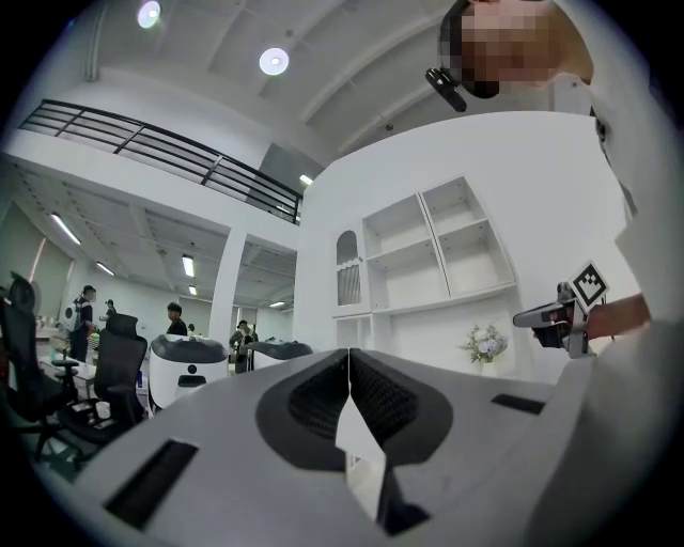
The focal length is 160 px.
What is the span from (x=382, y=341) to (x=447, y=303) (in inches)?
15.93

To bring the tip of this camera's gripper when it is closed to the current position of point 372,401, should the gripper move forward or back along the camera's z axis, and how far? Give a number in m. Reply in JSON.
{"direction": "back", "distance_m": 0.030}

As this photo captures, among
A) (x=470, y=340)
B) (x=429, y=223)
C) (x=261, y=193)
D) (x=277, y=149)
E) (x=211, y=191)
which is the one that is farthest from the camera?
(x=277, y=149)

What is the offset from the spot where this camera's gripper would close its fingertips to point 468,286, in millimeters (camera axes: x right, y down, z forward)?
(683, 30, 663)

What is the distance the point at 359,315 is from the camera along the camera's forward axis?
2.917ft

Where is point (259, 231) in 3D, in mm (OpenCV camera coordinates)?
(-1124, -534, 1937)

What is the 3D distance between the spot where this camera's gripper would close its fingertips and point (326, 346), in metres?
1.515

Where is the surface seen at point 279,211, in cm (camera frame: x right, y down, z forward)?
(-107.9, -100.6, 245.8)

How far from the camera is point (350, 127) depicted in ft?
11.456

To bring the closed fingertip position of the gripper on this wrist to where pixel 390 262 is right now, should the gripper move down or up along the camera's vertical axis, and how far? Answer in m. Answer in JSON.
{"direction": "up", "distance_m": 0.115}

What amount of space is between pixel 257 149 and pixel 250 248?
2126mm

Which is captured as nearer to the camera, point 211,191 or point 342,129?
point 211,191

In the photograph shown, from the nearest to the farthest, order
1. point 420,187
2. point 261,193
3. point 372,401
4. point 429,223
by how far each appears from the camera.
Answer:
point 372,401 → point 429,223 → point 420,187 → point 261,193

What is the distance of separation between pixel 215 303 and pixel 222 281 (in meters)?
0.254

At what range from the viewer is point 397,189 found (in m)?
1.301

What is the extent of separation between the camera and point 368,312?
0.855m

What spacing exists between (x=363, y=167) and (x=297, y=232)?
1339 millimetres

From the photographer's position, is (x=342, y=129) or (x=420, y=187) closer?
(x=420, y=187)

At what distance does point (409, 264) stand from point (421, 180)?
2.426 ft

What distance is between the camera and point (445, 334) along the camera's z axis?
816 millimetres

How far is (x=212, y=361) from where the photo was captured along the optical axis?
74.0 centimetres

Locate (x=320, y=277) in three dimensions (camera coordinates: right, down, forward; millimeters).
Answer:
(-276, 59, 1766)

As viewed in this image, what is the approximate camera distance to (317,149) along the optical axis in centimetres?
348.7

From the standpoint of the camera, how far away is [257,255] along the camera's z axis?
8.198 ft

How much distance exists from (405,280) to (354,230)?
19.02 inches

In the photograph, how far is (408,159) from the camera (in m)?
1.274

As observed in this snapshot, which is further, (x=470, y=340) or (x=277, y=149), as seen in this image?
(x=277, y=149)
